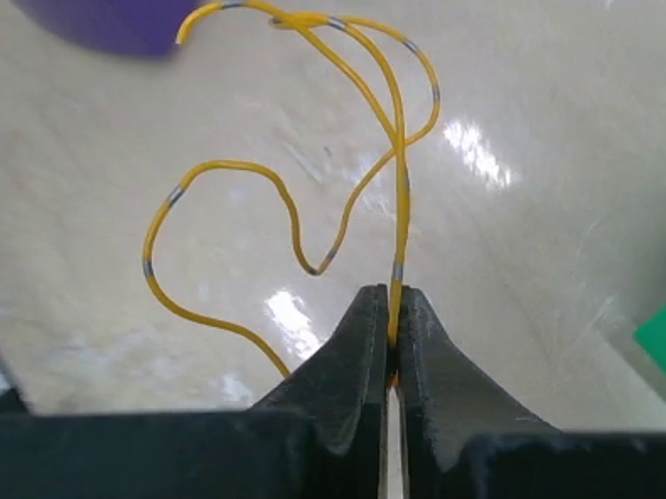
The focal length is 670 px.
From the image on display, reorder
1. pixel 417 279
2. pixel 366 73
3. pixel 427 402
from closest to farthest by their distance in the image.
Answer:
pixel 427 402 < pixel 417 279 < pixel 366 73

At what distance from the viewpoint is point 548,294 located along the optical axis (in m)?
0.25

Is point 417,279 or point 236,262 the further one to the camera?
point 236,262

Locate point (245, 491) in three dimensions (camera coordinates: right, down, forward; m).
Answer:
(-0.004, 0.011, 0.033)

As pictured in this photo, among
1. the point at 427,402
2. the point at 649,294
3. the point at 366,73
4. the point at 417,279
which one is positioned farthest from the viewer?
the point at 366,73

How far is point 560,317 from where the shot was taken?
0.803ft

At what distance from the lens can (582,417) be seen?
0.24 m

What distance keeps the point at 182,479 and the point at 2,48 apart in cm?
36.3

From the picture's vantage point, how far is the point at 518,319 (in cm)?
24.9

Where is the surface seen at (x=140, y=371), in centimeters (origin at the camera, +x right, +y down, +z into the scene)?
(-8.0, 5.1, 29.1)

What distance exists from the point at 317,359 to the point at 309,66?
214 millimetres

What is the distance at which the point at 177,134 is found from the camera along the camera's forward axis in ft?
1.00

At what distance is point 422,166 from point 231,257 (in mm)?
89

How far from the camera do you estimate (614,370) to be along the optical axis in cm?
23.6

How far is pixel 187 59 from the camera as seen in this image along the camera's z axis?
0.31 meters

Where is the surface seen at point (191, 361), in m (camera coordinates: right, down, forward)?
(-0.058, 0.046, 0.285)

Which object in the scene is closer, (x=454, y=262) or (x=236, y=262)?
(x=454, y=262)

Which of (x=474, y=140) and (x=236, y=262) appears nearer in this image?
(x=474, y=140)

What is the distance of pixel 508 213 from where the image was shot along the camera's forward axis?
25.7cm

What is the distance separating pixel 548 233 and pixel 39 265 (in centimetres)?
22.5

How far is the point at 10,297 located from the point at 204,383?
0.342ft

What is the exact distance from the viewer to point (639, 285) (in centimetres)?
23.8

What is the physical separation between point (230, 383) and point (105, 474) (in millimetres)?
251
